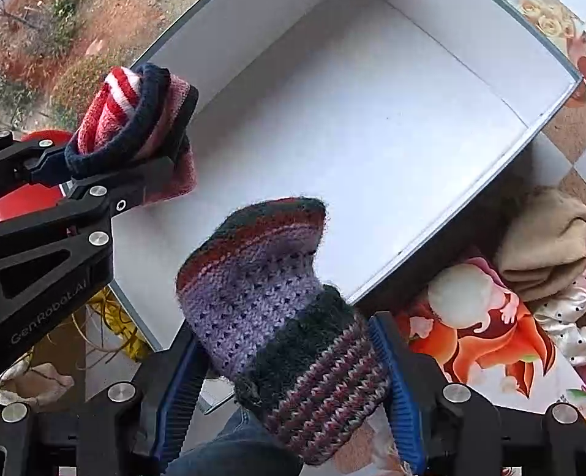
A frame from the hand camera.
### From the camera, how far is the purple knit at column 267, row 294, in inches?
3.9 inches

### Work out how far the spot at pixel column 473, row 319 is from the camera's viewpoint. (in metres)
0.190 metres

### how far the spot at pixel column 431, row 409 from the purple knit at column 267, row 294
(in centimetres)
5.0 centimetres

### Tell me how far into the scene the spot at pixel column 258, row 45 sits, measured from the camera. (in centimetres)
28.3 centimetres

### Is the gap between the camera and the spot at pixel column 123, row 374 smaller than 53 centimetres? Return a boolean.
false

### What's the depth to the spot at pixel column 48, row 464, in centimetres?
6.2 centimetres

